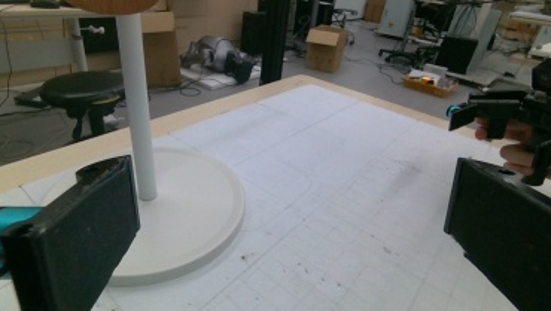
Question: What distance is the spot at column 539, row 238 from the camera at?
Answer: ~6.7 cm

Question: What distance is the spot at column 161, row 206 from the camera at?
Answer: ~33.0 cm

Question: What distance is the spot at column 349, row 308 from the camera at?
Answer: ~27.1 cm

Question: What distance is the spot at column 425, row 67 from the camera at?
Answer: ~308.2 cm

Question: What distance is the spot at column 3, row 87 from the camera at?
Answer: ~201.3 cm

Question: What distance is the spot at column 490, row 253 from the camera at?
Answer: ~8.0 cm

